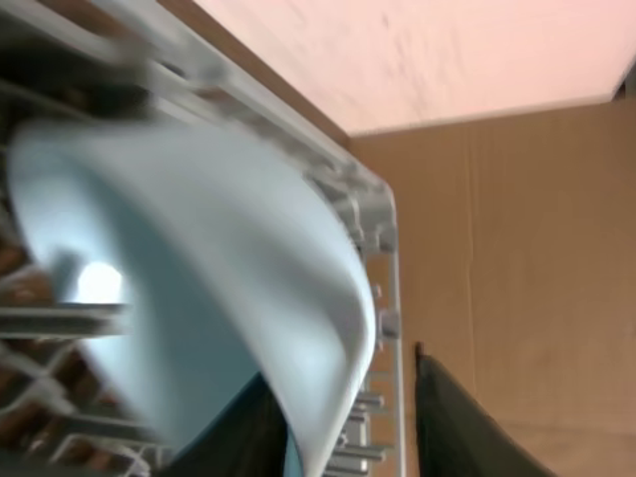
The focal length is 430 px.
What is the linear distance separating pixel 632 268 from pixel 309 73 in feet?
1.46

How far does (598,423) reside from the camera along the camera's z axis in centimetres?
50.0

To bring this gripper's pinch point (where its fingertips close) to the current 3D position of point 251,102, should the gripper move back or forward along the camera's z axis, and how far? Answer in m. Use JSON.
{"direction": "forward", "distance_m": 0.125}

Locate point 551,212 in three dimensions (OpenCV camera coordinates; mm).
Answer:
(301, -33, 535)

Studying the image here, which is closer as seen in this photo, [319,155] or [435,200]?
[319,155]

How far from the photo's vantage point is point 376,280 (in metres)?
0.49

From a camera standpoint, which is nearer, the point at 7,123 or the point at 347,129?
the point at 7,123

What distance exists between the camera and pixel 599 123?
519 millimetres

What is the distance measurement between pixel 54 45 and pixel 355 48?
0.30 m

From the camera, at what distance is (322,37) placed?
1.295 feet

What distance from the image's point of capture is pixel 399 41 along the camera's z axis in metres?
0.40

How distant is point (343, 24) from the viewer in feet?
1.22

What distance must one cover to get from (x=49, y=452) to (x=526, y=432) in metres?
0.53

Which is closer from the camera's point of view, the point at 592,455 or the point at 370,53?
the point at 370,53

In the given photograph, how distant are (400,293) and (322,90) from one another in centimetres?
29.7

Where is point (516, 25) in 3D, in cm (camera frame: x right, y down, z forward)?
(17.9, -19.2, 37.4)

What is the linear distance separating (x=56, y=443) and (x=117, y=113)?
0.543 feet

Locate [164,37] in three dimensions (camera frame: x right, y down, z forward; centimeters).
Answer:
(-5.7, -7.5, 16.3)

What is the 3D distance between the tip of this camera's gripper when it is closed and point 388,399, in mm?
409

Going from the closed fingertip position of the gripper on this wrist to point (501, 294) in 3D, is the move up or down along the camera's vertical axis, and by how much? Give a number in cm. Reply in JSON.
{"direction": "down", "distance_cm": 4.0}

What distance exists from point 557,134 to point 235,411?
593 millimetres

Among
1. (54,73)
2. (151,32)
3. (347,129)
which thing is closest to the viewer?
(151,32)

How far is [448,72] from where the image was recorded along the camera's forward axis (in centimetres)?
46.1

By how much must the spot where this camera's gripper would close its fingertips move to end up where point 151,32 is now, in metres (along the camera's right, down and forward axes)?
(-0.066, -0.110, 0.065)

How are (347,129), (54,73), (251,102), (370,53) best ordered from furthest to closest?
1. (347,129)
2. (370,53)
3. (251,102)
4. (54,73)

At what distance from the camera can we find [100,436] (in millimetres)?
224

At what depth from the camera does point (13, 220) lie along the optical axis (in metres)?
0.19
